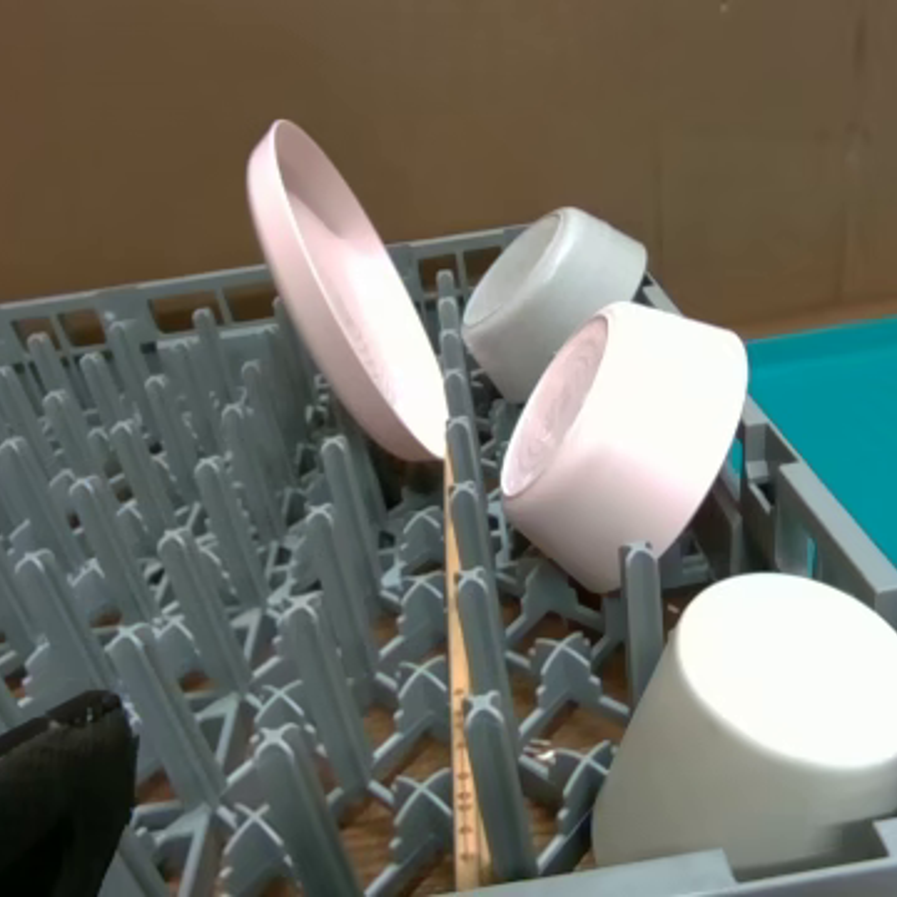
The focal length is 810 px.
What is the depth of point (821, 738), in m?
0.162
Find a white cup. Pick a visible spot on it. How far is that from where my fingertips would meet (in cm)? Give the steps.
Where the fingertips would meet: pixel (518, 737), depth ≈ 9.5 cm
White cup: pixel (569, 270), depth ≈ 41.6 cm
Ahead = object depth − fingertip depth = 41.6 − 9.5 = 32.1 cm
Right of the fingertips ≈ 2.3 cm
Down from the fingertips ≈ -12.6 cm
Distance = √(ahead² + right² + down²) = √(32.1² + 2.3² + (-12.6)²) = 34.6 cm
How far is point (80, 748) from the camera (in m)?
0.084
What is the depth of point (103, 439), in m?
0.515
